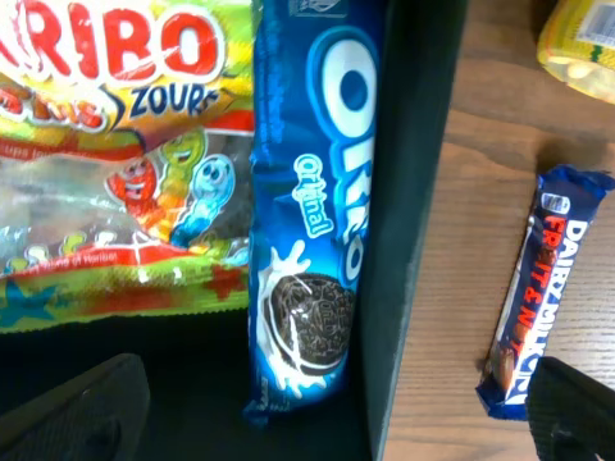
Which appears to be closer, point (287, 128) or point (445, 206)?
point (287, 128)

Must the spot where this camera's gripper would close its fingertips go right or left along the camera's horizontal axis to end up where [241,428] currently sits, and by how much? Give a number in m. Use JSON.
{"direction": "left", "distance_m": 0.033}

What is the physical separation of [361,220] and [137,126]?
0.093 meters

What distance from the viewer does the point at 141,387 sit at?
0.098m

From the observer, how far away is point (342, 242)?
15.8 cm

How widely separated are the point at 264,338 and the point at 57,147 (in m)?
0.109

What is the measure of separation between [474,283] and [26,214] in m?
0.208

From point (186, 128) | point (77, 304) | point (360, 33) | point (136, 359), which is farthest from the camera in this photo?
point (77, 304)

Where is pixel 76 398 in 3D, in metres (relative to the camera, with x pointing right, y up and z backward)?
(-0.040, -0.029, -0.074)

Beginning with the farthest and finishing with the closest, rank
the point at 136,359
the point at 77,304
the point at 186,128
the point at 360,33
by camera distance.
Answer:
1. the point at 77,304
2. the point at 186,128
3. the point at 360,33
4. the point at 136,359

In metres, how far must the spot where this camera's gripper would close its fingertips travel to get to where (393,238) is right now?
0.062

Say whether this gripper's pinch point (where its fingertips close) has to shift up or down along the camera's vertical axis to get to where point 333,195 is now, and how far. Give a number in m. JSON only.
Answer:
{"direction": "up", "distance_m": 0.047}

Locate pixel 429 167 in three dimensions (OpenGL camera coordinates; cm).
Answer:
(3.5, 1.8, -11.6)

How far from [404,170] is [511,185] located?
9.4 centimetres

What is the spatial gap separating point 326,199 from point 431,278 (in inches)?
3.74

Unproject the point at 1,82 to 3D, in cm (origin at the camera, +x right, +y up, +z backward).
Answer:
(-10.8, 5.2, -15.2)

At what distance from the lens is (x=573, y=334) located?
23.6 centimetres

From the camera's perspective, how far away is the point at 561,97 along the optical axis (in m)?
0.185

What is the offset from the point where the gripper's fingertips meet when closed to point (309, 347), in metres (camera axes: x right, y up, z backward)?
(-0.004, -0.014, -0.076)

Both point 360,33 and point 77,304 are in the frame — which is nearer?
point 360,33

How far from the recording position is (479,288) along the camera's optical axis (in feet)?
0.723

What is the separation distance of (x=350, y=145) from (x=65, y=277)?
0.424 ft

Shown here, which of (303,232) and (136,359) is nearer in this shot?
(136,359)

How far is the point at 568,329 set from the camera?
0.770ft

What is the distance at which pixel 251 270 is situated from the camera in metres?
0.168

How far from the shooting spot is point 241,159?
0.165 m

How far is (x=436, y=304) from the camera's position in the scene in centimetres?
22.2
